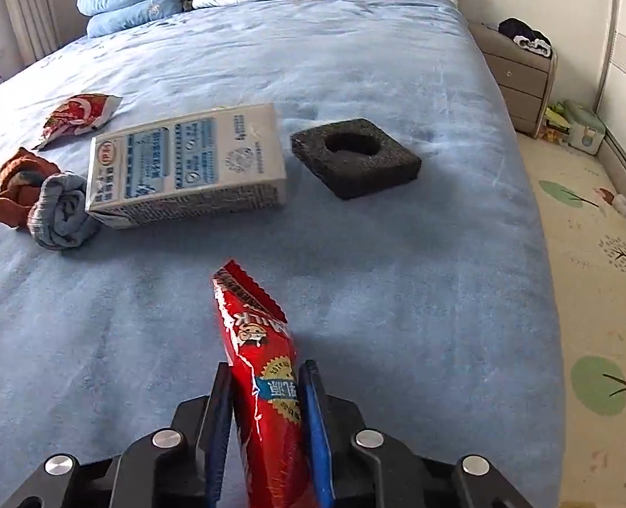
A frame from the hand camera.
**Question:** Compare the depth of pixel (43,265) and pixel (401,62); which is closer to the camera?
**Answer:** I'd say pixel (43,265).

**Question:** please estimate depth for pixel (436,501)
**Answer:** Roughly 6.2 cm from the viewpoint.

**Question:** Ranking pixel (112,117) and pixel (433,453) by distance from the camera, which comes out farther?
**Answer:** I'd go with pixel (112,117).

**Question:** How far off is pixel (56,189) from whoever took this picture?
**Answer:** 17.4 cm or so.

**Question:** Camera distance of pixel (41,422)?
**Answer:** About 10.9 cm from the camera.

